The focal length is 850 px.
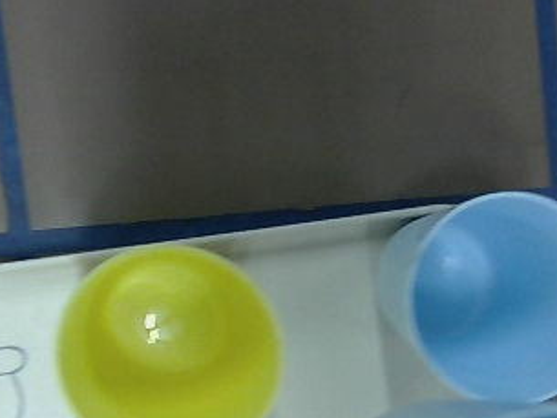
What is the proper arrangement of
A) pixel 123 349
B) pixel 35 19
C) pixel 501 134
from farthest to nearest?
pixel 501 134 > pixel 35 19 > pixel 123 349

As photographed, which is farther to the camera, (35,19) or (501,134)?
(501,134)

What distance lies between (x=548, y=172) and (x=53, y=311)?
217mm

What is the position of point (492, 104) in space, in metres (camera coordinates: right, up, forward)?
(0.091, 0.044, 0.367)

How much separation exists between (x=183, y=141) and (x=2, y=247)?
8.3 cm

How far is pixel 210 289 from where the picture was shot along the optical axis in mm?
310

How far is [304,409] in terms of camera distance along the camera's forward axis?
34.6 centimetres

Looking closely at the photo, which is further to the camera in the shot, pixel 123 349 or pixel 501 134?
pixel 501 134

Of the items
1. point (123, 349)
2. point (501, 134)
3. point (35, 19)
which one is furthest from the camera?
point (501, 134)

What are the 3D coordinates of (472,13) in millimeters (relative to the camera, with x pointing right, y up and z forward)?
(81, 81, 366)

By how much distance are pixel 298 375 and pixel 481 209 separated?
0.325ft

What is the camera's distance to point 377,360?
0.35m

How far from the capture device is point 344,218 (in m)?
0.35

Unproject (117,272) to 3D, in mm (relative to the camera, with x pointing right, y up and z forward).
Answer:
(-58, -23, 303)

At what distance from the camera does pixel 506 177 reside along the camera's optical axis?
1.207 feet

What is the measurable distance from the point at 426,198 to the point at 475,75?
0.06 meters

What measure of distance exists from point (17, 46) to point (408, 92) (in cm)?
15.9

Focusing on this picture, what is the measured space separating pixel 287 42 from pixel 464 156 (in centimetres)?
8.9

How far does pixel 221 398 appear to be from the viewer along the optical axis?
0.964 feet

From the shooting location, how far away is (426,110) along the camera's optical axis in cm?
36.3

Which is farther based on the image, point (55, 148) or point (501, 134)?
point (501, 134)

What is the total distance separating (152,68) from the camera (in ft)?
1.13

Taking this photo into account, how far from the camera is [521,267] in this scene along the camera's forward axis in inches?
13.21
